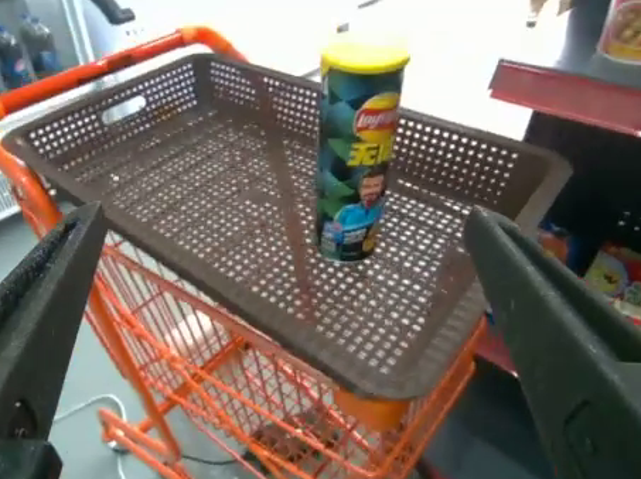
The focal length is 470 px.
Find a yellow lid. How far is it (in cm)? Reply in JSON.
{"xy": [357, 54], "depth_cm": 33.2}
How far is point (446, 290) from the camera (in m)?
0.44
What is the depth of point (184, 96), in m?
0.65
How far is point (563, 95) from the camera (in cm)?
47.1
